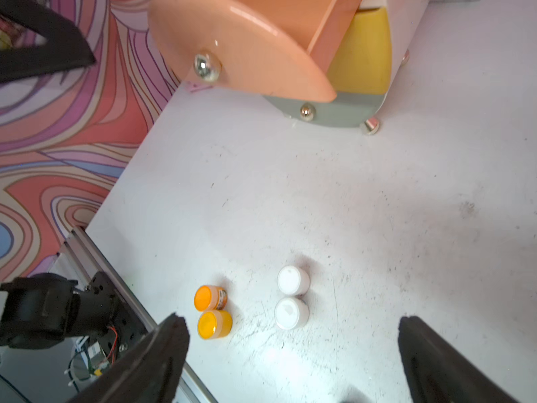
Question: What is the current distance between the fingertips and the white cans near 292,297? Use a full sentence.
Answer: The white cans near 292,297 are located 8 inches from the end effector's fingertips.

Question: Would a move to the left bring the gripper in line with the yellow drawer near 361,59? Answer yes or no.
Answer: no

Question: wrist camera vertical offset from the tool axis to the yellow drawer near 361,59
Use a full sentence.
Answer: Viewed through the wrist-mounted camera, the yellow drawer near 361,59 is displaced vertically from the gripper's boresight by 4 inches up.

